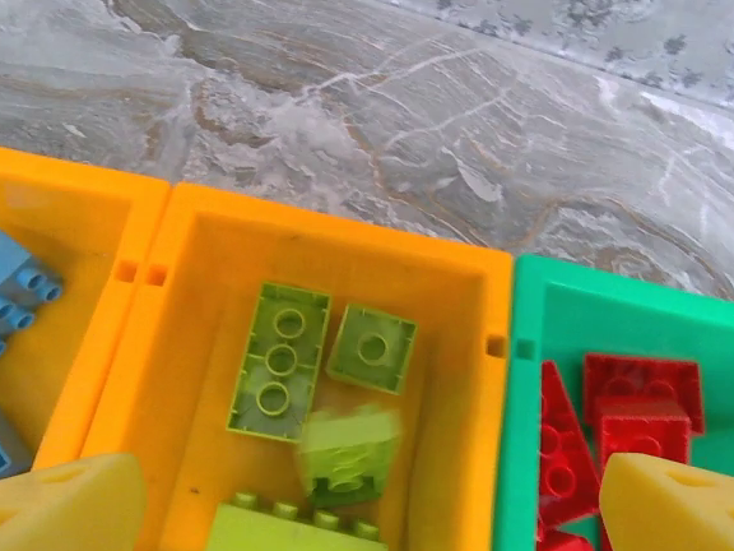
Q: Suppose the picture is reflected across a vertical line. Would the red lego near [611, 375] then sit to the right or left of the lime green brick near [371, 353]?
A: left
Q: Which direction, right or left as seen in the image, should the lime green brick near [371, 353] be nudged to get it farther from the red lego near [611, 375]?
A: left
